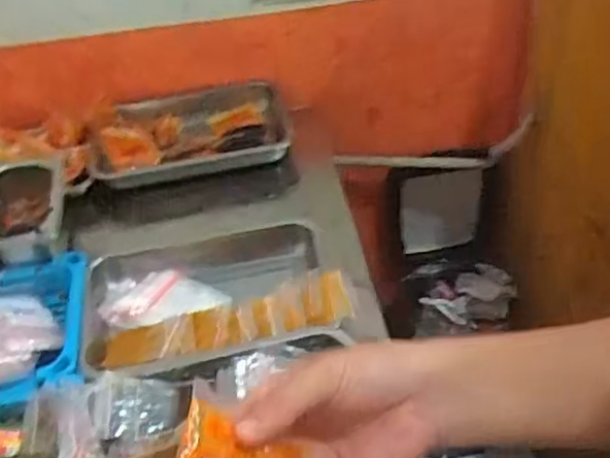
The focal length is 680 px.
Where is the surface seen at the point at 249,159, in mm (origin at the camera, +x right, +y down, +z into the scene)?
(-79, -99, 1040)

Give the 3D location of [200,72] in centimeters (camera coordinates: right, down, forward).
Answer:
(-16.3, -24.3, 113.6)

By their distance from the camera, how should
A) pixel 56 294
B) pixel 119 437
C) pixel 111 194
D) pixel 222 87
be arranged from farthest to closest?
pixel 222 87 → pixel 111 194 → pixel 56 294 → pixel 119 437

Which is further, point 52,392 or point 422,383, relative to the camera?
point 52,392

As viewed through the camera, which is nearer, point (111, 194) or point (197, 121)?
point (111, 194)

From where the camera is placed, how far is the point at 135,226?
42.69 inches

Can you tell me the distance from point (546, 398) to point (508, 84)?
970 mm

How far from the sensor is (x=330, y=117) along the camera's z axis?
48.58 inches

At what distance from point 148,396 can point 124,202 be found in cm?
41.4

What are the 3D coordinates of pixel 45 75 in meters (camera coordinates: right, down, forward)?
(-0.403, -0.234, 1.136)

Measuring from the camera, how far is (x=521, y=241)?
4.555ft

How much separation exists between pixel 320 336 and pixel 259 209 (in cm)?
39.6

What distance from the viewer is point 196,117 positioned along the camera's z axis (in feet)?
3.968

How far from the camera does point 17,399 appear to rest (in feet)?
2.412

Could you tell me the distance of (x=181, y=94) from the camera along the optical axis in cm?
117.0

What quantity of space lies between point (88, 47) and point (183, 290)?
1.478 ft

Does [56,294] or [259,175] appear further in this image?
[259,175]

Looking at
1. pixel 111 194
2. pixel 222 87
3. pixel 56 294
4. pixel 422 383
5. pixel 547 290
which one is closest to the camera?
pixel 422 383

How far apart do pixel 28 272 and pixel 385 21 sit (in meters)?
0.629

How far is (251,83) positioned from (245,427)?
87.0cm

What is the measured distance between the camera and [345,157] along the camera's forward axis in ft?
4.118

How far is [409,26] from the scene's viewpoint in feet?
3.515

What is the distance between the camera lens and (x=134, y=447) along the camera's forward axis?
2.210 feet
